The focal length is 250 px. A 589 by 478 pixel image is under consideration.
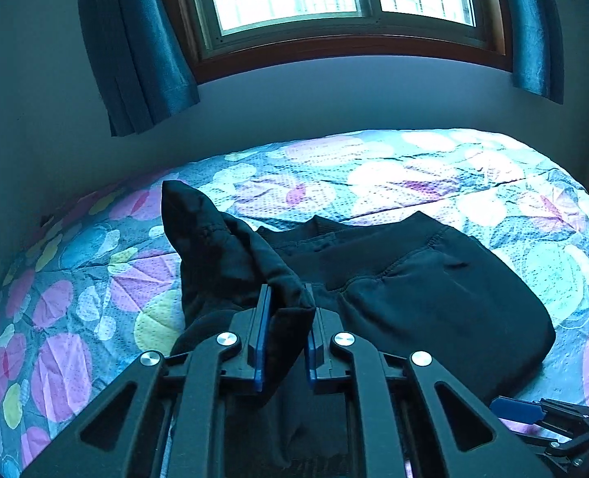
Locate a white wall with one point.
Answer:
[43, 108]

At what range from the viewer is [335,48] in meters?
0.557

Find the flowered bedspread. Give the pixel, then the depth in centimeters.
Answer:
[83,291], 32.1 centimeters

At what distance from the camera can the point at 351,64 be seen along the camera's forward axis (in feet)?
1.907

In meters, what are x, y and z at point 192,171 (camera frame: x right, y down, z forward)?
(-0.241, -0.158, 0.546)

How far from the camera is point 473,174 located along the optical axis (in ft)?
1.248

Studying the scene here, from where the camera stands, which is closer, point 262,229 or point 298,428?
point 298,428

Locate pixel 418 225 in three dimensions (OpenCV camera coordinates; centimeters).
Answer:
(16.9, -1.8, 31.5)

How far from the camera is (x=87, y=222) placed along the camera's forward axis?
0.493 meters

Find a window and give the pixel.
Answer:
[339,2]

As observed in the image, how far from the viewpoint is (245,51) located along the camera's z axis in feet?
1.811

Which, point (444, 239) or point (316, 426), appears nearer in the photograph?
point (316, 426)

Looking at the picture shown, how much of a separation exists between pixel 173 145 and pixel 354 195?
0.606 metres

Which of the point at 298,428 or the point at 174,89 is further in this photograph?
the point at 174,89

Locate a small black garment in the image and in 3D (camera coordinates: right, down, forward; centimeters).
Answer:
(417, 279), at (13.4, 4.5, 24.9)

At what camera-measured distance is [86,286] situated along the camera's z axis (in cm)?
32.9

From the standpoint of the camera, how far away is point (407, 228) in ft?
1.034

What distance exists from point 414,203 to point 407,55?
0.562 metres

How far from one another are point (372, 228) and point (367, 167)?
0.547 feet

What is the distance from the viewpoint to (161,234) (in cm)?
40.1

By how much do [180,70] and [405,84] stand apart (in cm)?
65.8
